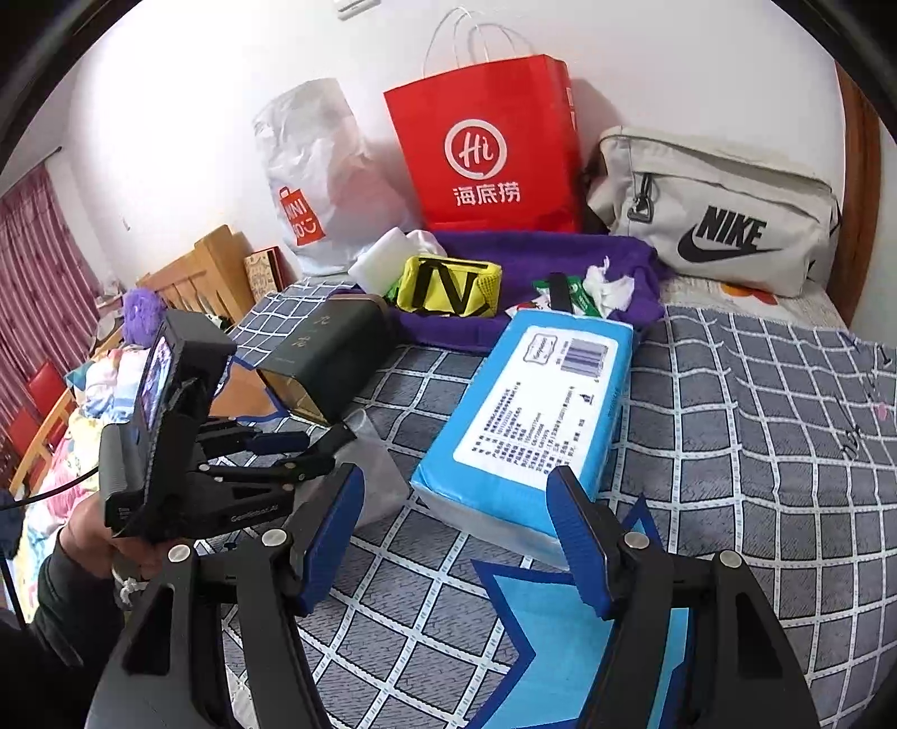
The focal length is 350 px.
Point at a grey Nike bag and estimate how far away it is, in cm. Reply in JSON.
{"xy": [724, 211], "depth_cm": 26.6}
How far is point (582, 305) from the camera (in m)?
0.328
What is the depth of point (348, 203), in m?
0.435
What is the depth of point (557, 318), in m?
0.234
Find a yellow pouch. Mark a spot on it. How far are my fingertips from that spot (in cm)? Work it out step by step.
Where the fingertips would meet: pixel (458, 476), depth ≈ 12.9 cm
Yellow pouch: pixel (462, 287), depth ≈ 35.3 cm
Forward = object depth − fingertip depth = 35.3 − 12.9 = 22.4 cm
Right of the fingertips ≈ 0.6 cm
Down from the fingertips ≈ -13.6 cm
Total distance = √(forward² + right² + down²) = √(22.4² + 0.6² + (-13.6)²) = 26.2 cm
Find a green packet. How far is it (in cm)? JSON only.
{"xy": [583, 304], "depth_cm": 32.7}
